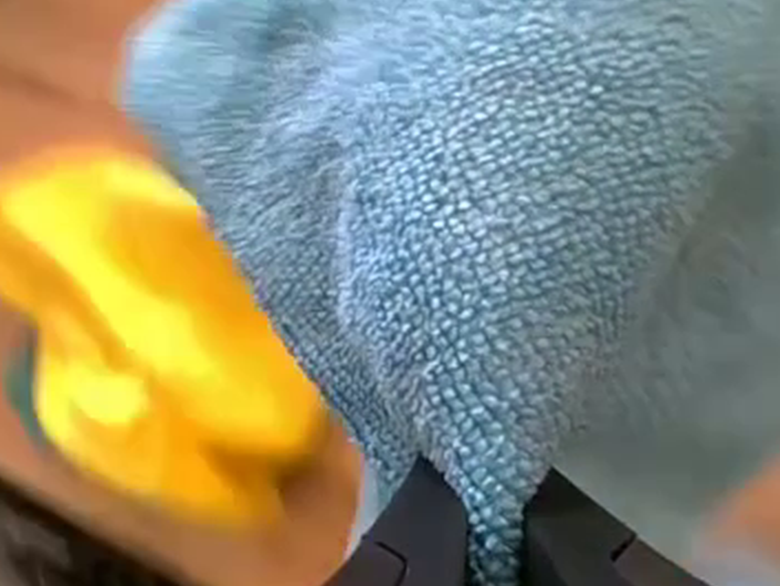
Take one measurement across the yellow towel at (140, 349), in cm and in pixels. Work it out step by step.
Actual size ≈ 21.2 cm
Opposite edges: (18, 166), (257, 522)
Size in the image = √((257 − 18)² + (522 − 166)²) = 429 px
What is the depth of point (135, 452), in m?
0.308
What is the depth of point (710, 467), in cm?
14.6
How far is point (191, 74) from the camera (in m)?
0.130
